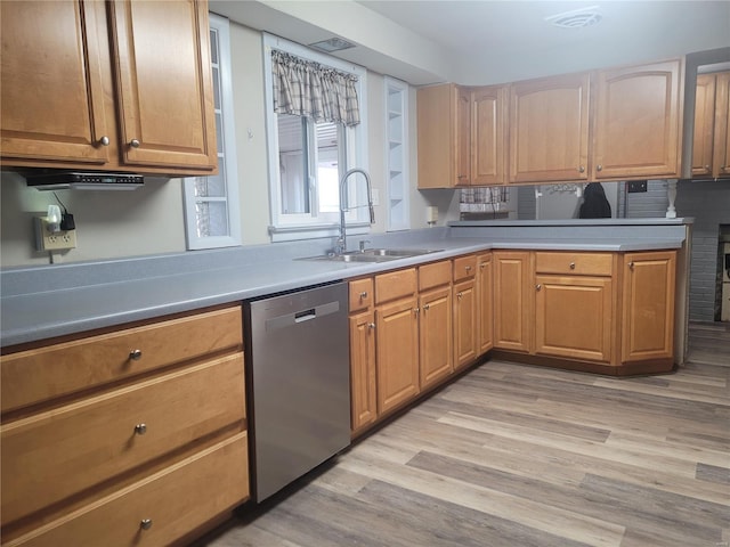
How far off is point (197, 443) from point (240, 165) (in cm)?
145

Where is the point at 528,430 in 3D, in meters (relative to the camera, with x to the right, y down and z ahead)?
(0.82, 0.79, 2.66)

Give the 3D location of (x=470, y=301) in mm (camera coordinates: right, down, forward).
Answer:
(694, 184, 3475)

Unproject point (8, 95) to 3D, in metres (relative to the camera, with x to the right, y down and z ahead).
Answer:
(-0.98, -0.49, 1.45)

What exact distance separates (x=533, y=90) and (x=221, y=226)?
102 inches

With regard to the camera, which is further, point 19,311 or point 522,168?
point 522,168

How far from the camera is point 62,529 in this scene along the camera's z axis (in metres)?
1.35

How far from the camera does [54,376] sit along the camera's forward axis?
4.33ft

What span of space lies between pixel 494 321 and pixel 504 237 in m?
0.82

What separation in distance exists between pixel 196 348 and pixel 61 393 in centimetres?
42

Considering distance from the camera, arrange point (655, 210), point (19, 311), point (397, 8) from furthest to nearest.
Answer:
point (655, 210) > point (397, 8) > point (19, 311)

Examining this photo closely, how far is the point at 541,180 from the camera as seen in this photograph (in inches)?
156

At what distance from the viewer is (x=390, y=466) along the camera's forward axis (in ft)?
7.61

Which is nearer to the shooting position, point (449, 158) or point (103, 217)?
point (103, 217)

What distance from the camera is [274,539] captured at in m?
1.83

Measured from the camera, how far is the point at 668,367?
3469 mm

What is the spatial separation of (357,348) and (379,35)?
6.40 ft

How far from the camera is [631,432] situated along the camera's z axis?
2.60 meters

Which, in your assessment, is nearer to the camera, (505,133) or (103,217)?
(103,217)

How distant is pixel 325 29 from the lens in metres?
2.74

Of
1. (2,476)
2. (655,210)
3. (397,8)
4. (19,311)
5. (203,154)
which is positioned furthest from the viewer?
(655,210)

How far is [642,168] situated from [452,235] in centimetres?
151

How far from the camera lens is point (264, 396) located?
1907 millimetres
